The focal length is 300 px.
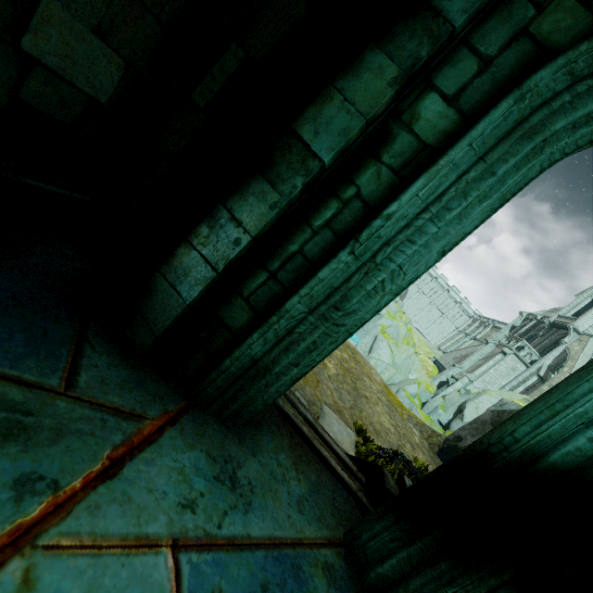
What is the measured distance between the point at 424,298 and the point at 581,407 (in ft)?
228

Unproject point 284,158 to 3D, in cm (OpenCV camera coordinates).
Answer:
(-8, -92, 197)

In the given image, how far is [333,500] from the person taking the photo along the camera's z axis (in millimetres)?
2873

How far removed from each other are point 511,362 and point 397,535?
36.5 metres

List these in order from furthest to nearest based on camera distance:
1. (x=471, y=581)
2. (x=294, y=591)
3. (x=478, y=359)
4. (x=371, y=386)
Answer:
(x=478, y=359) → (x=371, y=386) → (x=471, y=581) → (x=294, y=591)

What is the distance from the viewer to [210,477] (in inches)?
79.0

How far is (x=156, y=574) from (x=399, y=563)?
6.08 feet

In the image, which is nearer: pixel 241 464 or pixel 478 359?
pixel 241 464

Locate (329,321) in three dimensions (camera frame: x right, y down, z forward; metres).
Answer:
(0.25, 0.19, 2.27)

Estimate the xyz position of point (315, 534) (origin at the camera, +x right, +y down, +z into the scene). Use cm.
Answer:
(15, 190, 238)

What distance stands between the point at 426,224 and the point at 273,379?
5.52 feet

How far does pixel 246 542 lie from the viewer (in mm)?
1862

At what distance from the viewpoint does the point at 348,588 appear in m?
2.23

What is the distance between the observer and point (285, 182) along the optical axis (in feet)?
6.50

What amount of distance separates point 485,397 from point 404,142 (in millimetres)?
31612

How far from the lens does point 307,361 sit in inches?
96.0

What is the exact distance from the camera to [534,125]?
1.83 m

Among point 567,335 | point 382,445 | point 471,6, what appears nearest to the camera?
point 471,6

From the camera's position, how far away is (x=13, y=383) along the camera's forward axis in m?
1.51

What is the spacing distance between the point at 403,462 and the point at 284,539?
23.0 ft

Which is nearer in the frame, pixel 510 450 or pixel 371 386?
pixel 510 450

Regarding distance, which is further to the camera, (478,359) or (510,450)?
(478,359)

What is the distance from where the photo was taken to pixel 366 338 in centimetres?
3803
